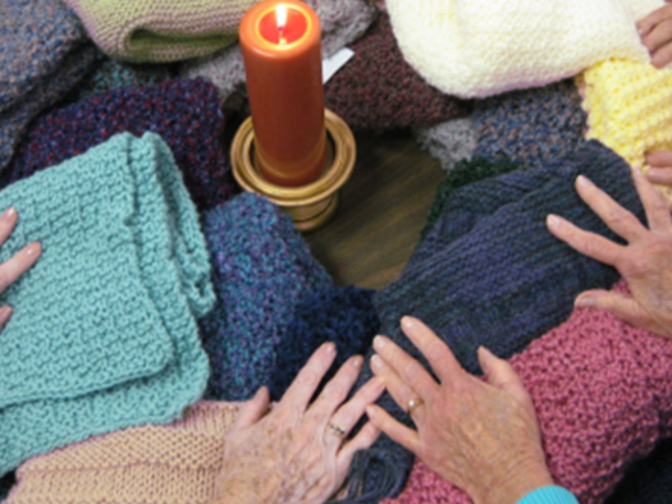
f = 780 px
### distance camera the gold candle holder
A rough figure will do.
~703 mm

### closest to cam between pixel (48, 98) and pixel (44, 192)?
pixel (44, 192)

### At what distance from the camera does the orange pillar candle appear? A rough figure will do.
~610 mm

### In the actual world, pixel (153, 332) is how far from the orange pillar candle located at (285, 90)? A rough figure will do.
~214 mm

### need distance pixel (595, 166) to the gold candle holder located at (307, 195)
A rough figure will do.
~248 mm

